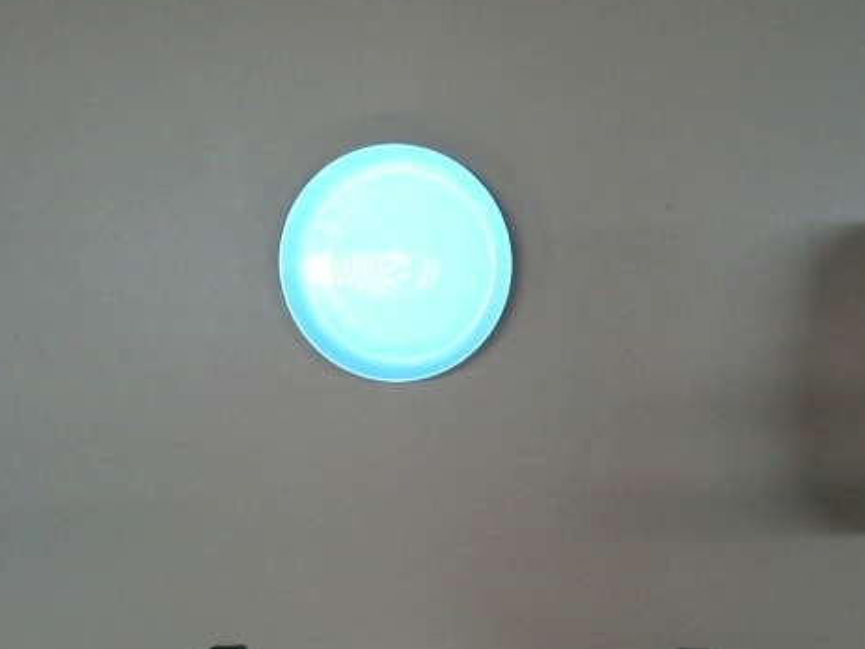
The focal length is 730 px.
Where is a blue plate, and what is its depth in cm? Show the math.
Position in the image: (396, 258)
Edge pixels: (396, 144), (396, 381)
Span in the image = 381 - 144 = 237 px
Real span ≈ 18.7 cm
Depth = focal length · real span / span in the image = 730 · 18.7 / 237 = 57.6 cm
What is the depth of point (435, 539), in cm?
61.9
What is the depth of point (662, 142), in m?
0.575
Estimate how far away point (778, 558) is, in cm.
61.4
